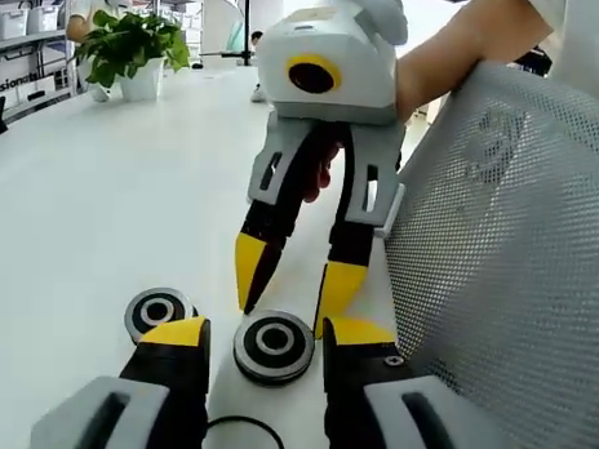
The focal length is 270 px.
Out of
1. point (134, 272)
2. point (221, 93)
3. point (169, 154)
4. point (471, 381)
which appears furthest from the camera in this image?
point (221, 93)

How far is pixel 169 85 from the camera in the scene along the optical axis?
2.820 feet

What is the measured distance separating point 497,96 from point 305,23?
0.19 metres

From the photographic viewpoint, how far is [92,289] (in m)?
0.15

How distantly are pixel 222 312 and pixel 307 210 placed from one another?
13.7 centimetres

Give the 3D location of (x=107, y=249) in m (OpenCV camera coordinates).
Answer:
(-0.160, 0.026, 0.189)

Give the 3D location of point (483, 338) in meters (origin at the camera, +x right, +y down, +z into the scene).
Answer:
(0.119, 0.077, 0.136)

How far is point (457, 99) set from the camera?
22.1cm

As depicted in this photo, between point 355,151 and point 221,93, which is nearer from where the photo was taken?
point 355,151

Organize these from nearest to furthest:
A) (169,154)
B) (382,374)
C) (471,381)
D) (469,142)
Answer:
(382,374)
(471,381)
(469,142)
(169,154)

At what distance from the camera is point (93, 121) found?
480 mm

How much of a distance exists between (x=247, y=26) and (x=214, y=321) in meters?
2.23

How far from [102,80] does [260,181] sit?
748 mm

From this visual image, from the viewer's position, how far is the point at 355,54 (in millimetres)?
105

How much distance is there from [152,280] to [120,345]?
0.188 feet

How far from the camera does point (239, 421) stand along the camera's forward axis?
0.11 meters

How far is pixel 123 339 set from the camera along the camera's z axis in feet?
0.43

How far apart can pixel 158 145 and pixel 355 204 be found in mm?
356

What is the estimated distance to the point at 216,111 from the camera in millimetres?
550

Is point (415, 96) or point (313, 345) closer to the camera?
point (313, 345)

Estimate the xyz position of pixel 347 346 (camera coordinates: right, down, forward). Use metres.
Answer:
(0.018, 0.044, 0.091)

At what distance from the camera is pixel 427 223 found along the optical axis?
222mm

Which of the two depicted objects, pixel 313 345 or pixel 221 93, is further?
pixel 221 93
